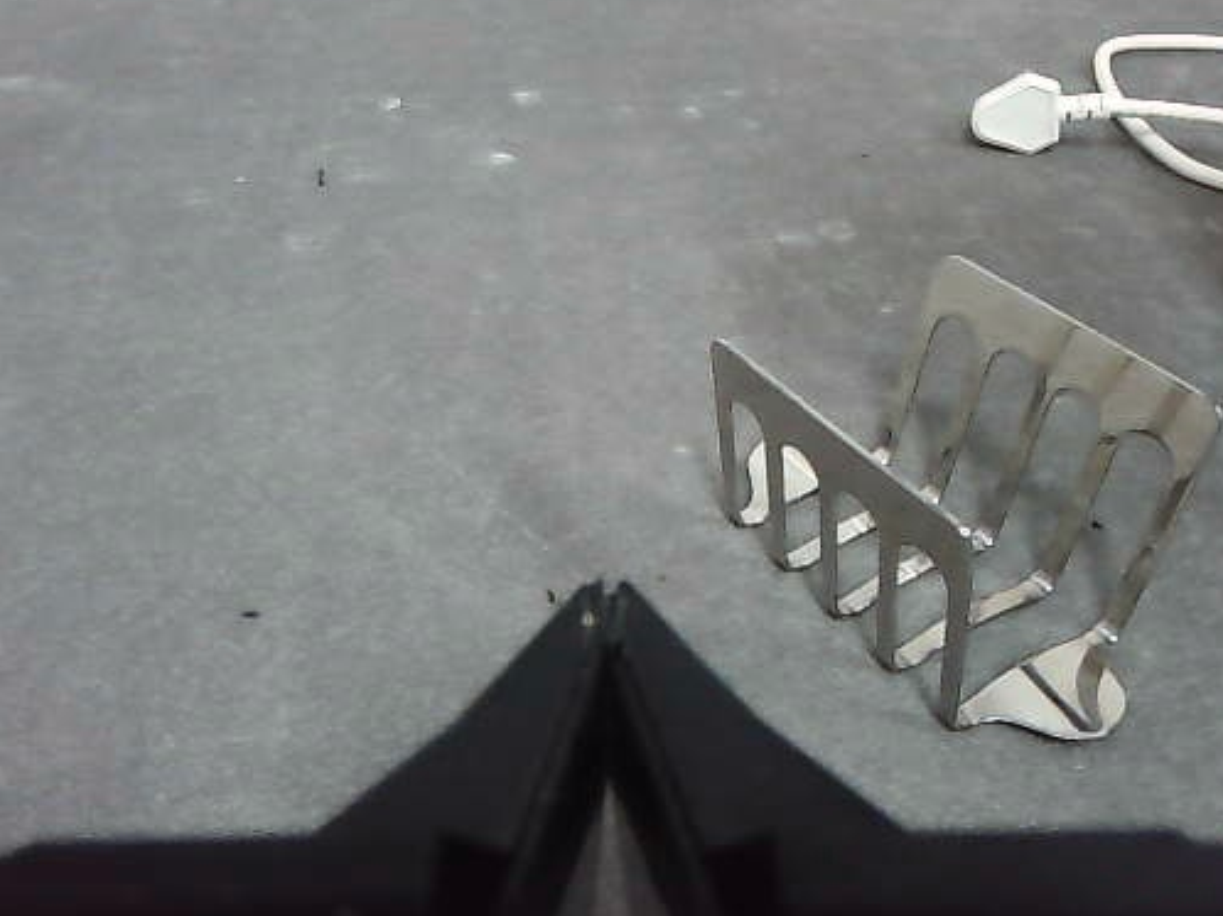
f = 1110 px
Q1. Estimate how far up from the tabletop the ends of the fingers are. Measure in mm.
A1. 104mm

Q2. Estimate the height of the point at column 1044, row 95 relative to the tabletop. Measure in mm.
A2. 22mm

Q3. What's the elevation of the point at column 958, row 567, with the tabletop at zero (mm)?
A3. 50mm

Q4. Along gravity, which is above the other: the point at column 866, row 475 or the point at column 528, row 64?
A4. the point at column 866, row 475

